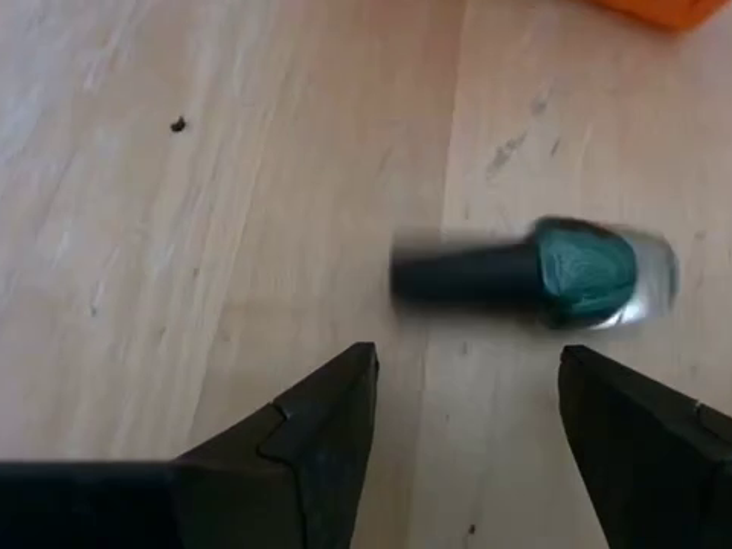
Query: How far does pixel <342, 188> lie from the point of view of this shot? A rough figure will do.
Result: approx. 12 cm
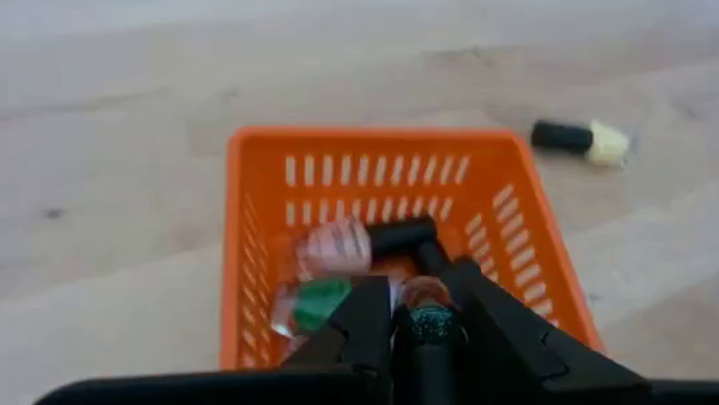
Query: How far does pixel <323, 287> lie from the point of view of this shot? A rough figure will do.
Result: approx. 17 cm
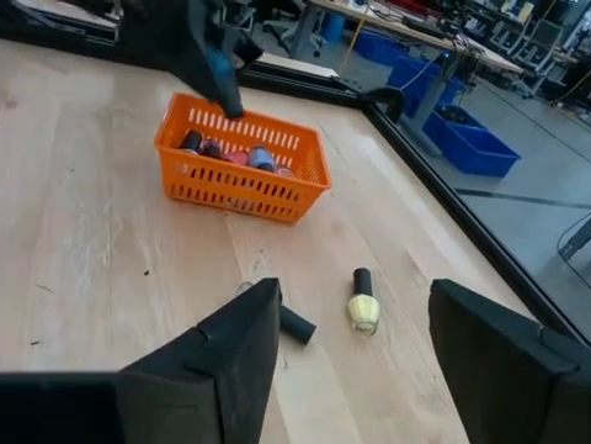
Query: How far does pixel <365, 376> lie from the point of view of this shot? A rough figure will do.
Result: approx. 28 cm
